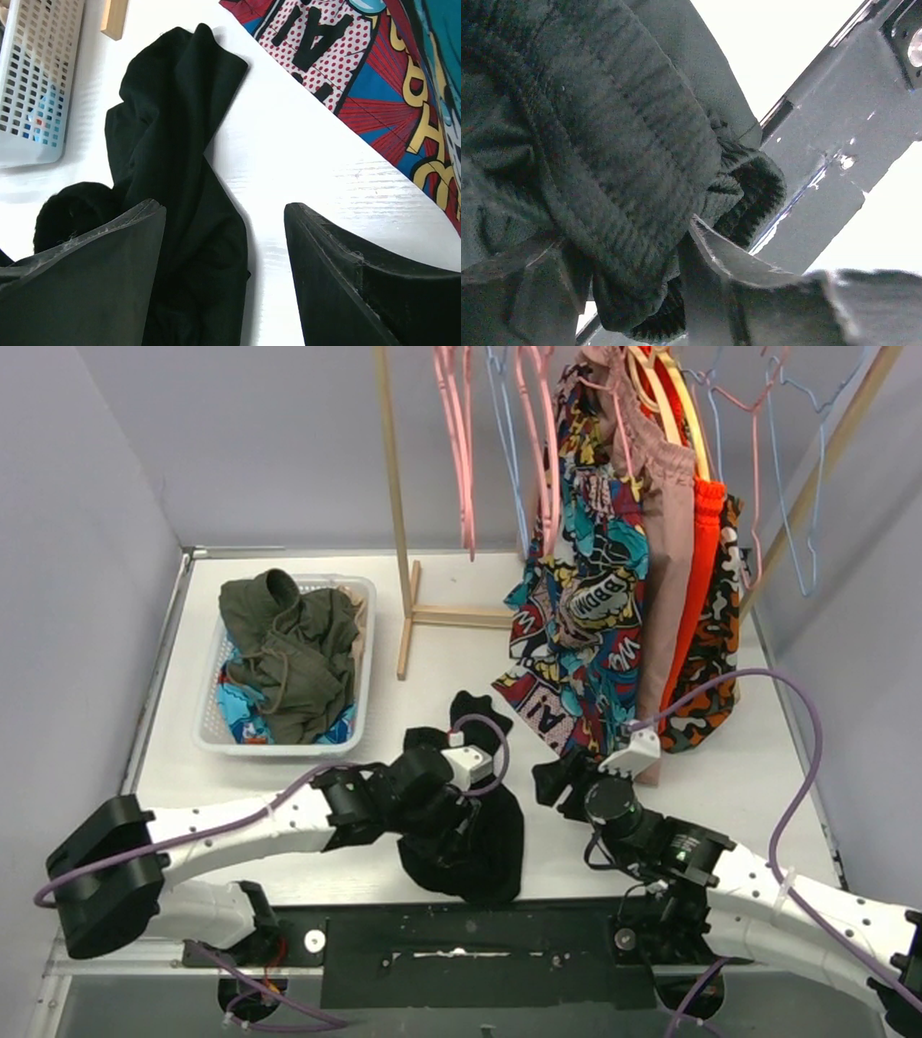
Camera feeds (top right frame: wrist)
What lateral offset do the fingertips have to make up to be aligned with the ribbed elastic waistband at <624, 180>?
left by 0.003 meters
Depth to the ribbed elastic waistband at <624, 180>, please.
0.116 meters
